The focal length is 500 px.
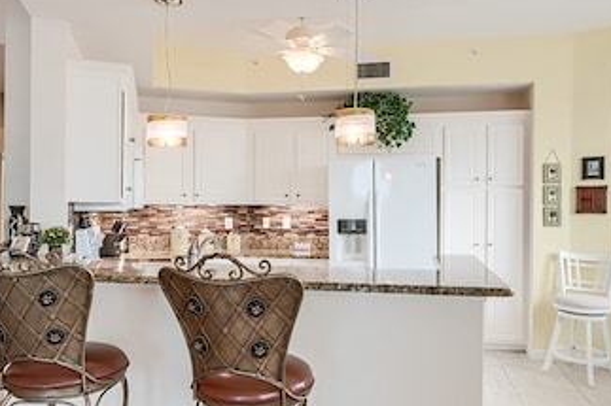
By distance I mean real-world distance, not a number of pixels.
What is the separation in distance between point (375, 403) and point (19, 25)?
10.1ft

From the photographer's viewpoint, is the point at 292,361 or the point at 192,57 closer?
the point at 292,361

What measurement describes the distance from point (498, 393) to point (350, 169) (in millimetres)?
2288

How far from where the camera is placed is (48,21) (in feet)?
9.73

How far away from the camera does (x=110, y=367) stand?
1999 millimetres

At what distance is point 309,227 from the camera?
5467 mm

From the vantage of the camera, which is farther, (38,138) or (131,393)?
(38,138)

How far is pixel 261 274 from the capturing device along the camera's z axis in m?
1.72

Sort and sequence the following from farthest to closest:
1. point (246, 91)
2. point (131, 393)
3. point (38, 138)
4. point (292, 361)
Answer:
point (246, 91)
point (38, 138)
point (131, 393)
point (292, 361)

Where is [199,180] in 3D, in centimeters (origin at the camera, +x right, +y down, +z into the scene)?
(-109, -24, 522)

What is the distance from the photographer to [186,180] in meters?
5.19

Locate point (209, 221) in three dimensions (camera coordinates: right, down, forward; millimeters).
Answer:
(-1050, 208, 5511)

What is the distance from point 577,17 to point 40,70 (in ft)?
13.3

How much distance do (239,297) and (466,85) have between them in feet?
12.9

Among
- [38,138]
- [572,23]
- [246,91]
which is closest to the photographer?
[38,138]

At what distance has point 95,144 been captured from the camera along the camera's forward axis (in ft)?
10.5

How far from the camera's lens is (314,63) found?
9.70ft

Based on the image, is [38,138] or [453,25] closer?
[38,138]

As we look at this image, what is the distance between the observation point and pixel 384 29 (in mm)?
4398

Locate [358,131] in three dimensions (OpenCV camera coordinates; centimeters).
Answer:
(28, -37, 257)

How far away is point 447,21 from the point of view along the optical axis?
4.25 m

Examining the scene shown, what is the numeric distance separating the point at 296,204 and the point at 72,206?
2477mm

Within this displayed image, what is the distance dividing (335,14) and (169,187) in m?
2.96
